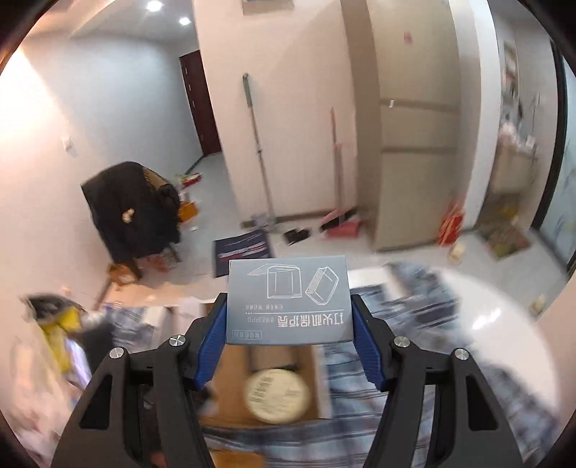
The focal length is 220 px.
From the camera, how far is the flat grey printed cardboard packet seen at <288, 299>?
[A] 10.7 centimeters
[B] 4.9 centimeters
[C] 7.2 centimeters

A

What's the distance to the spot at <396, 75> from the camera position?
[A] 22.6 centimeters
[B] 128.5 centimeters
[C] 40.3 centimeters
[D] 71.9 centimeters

D

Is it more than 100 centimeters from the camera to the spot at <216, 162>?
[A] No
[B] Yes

B

